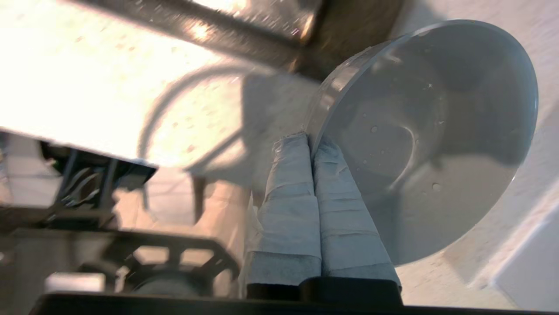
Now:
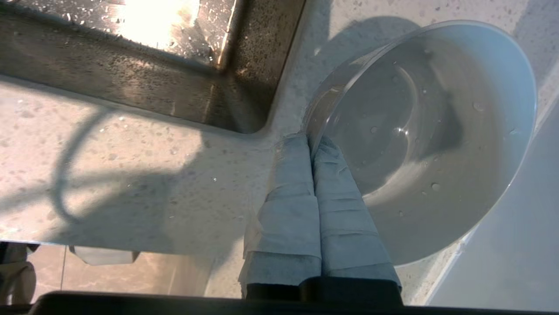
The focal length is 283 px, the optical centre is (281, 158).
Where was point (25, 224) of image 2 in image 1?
[167, 153]
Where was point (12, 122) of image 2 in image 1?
[170, 68]
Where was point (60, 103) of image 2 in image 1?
[205, 53]
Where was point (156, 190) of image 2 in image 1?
[268, 135]
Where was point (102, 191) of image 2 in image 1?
[226, 132]
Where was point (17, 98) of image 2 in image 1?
[176, 47]
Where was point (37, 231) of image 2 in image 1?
[174, 161]
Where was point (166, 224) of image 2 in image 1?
[271, 166]
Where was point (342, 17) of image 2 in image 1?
out of view
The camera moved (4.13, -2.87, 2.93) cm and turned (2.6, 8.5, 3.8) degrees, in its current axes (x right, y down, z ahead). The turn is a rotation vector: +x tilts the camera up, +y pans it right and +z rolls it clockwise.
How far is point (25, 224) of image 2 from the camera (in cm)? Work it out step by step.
Match in image 1: (167, 153)
Lens distortion: small
Without the rotation = (167, 153) rotated by (-2.6, -8.5, -3.8) degrees = (115, 176)
Disparity in x = 115 − 25 = 90 px
Pixels from centre = 115 − 281 = -166 px
Depth = (focal length × move right − pixels from centre × move ahead) / disparity = (283 × 4.13 − (-166) × 2.93) / 90 = (1168.79 − (-486.38)) / 90 = 1655.17 / 90 = 18.4 cm
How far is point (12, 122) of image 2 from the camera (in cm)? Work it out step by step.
Match in image 1: (170, 68)
Lens distortion: small
Without the rotation = (170, 68) rotated by (-2.6, -8.5, -3.8) degrees = (114, 85)
Disparity in x = 114 − 12 = 102 px
Pixels from centre = 114 − 281 = -167 px
Depth = (focal length × move right − pixels from centre × move ahead) / disparity = (283 × 4.13 − (-167) × 2.93) / 102 = (1168.79 − (-489.31)) / 102 = 1658.1 / 102 = 16.3 cm
